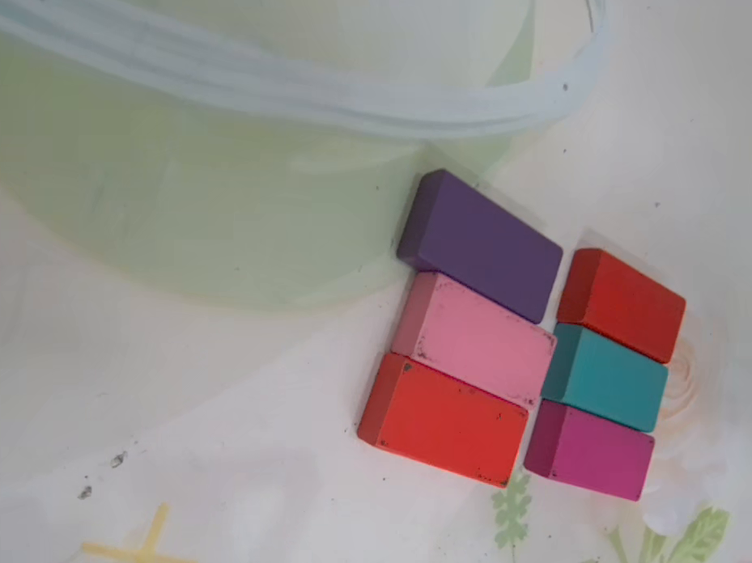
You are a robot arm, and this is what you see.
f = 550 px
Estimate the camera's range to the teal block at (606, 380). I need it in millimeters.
227 millimeters.
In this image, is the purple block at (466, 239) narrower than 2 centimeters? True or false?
False.
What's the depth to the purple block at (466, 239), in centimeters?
18.7 centimeters.
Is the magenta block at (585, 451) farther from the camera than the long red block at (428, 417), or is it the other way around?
The magenta block.
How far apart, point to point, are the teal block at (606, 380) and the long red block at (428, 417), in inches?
3.4 inches.
